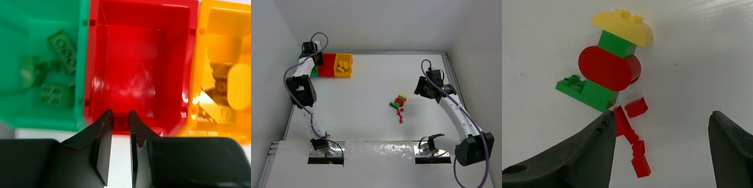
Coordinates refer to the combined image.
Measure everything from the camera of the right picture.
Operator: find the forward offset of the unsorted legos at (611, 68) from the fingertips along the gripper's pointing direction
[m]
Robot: 0.117 meters
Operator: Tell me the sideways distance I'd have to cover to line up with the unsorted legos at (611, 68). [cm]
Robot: 5.3 centimeters to the left
